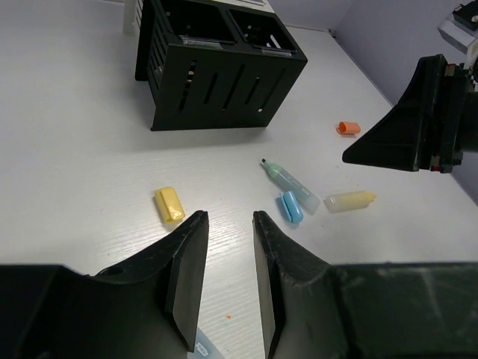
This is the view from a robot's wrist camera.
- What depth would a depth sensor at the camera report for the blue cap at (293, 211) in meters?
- 0.378 m.
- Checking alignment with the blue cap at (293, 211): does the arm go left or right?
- Right.
